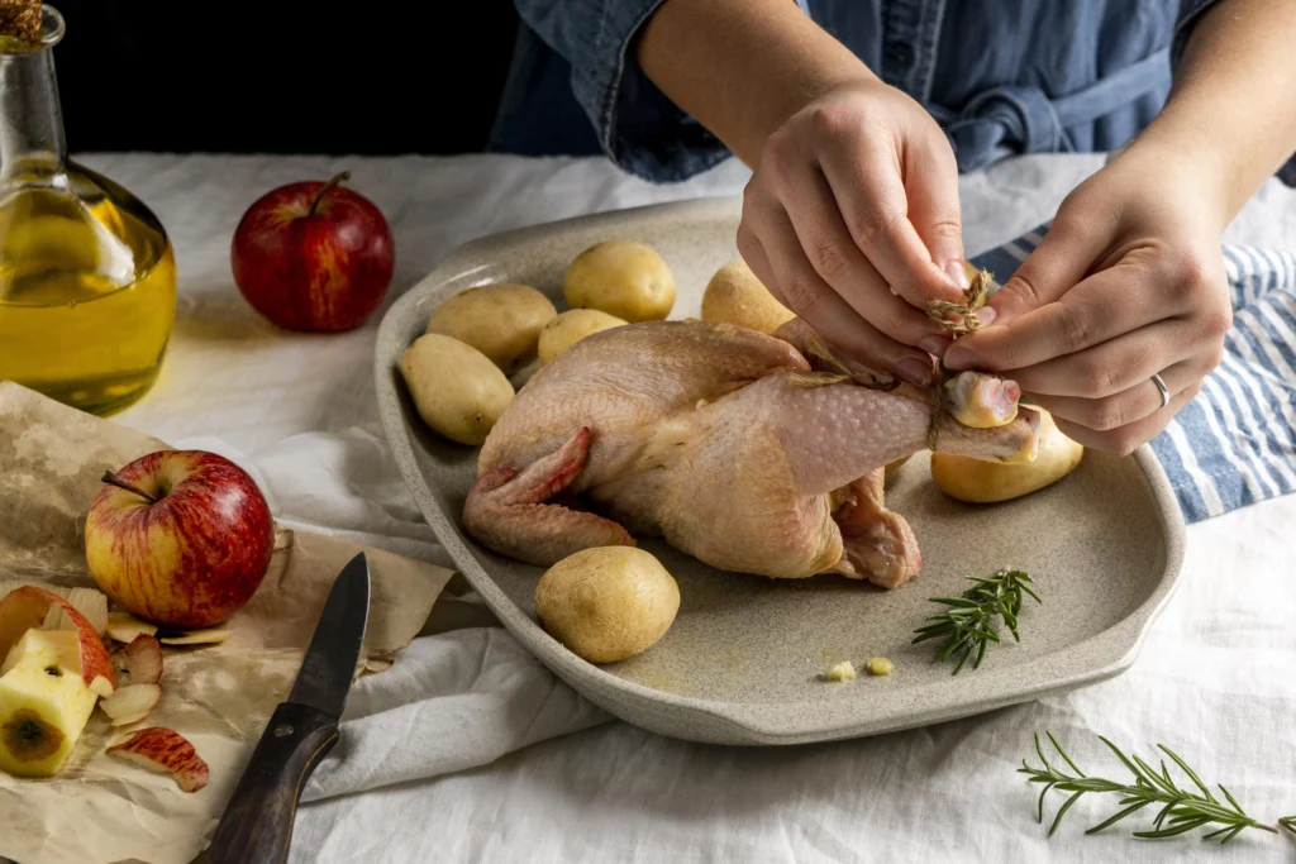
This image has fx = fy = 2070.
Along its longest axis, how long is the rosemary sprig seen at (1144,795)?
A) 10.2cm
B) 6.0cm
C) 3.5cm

A)

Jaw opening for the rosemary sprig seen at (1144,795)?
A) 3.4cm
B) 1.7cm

A)

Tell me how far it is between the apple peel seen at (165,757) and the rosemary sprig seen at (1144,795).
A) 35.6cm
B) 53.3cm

A)

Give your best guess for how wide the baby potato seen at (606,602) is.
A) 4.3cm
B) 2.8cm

A)

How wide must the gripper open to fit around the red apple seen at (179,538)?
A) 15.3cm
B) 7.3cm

B)

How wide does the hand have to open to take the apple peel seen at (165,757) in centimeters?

1.6cm.

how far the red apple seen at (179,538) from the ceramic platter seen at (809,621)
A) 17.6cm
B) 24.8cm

B)

